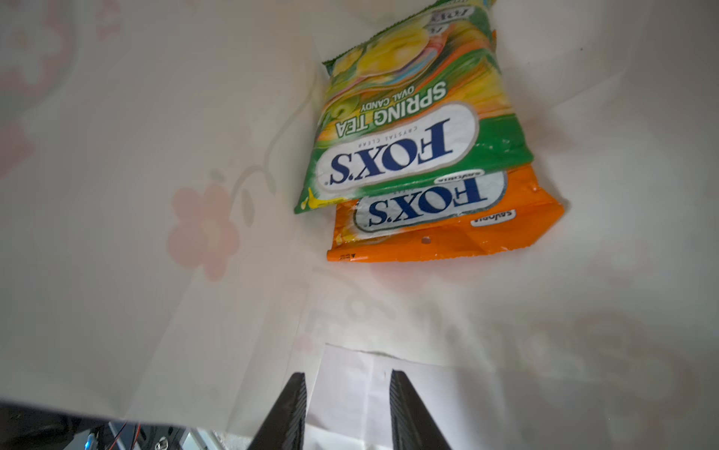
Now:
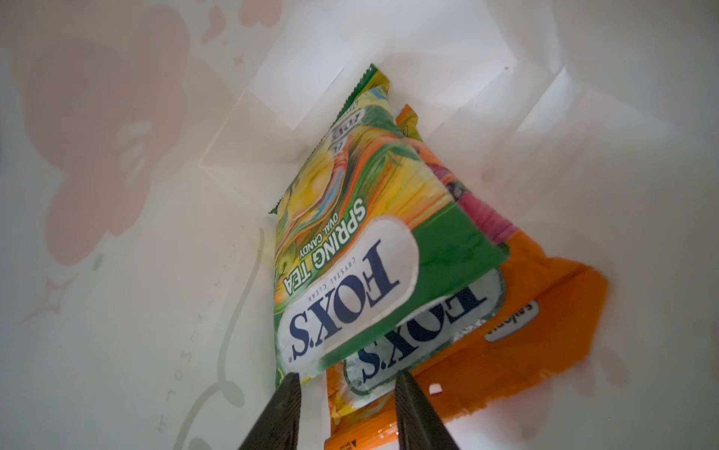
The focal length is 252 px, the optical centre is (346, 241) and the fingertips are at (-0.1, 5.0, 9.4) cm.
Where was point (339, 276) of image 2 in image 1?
[395, 137]
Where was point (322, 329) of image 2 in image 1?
[364, 170]
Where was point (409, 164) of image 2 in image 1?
[495, 74]
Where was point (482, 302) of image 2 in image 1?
[482, 200]
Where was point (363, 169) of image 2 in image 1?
[457, 59]
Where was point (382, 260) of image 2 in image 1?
[445, 133]
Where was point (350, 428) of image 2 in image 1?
[351, 247]
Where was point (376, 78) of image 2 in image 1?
out of view
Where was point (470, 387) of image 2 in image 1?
[448, 245]
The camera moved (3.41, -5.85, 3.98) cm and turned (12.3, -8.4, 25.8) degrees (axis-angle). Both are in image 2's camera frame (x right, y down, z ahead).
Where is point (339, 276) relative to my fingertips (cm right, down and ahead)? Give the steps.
Match in image 1: (395, 137)
Lens distortion: small, but non-square pixels can throw off triangulation
Depth: about 12.8 cm
Right of the camera: about -0.4 cm
Down from the camera: about 1.6 cm
From the fingertips = (right, down, depth) - fingertips = (-0.4, 1.6, 12.8) - (-0.1, 5.0, 9.4) = (-0.3, -3.4, 3.4) cm
Would closing now pinch that exact spot? no
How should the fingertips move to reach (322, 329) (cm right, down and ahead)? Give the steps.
Match in image 1: (364, 170)
Lens distortion: small, but non-square pixels can throw off triangulation
Depth: about 13.0 cm
Right of the camera: about -1.2 cm
Down from the camera: about 4.2 cm
From the fingertips = (right, down, depth) - fingertips = (-1.2, 4.2, 13.0) - (-0.1, 5.0, 9.4) = (-1.1, -0.8, 3.6) cm
Would closing now pinch that exact spot? no
